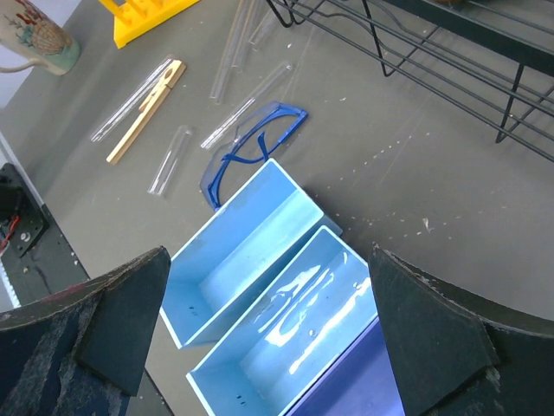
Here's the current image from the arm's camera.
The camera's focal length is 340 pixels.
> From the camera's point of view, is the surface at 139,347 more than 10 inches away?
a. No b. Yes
a.
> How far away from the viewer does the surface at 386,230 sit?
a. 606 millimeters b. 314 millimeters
b.
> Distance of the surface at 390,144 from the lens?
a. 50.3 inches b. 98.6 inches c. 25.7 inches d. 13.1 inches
d.
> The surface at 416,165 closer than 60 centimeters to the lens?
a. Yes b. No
a.
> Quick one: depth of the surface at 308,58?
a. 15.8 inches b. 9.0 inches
a.
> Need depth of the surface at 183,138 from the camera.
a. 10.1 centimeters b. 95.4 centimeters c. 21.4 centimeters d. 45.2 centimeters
d.
